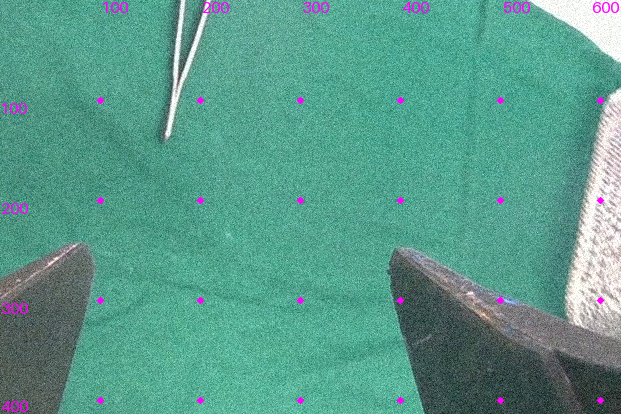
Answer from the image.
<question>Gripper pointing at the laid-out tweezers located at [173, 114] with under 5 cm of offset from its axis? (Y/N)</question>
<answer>N.</answer>
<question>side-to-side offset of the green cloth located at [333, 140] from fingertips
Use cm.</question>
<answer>Something like 5.9 cm to the right.</answer>
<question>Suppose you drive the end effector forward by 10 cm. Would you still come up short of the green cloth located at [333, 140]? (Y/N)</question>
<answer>Y.</answer>
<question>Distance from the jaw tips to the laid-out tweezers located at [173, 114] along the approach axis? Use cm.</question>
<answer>Around 13.8 cm to go.</answer>
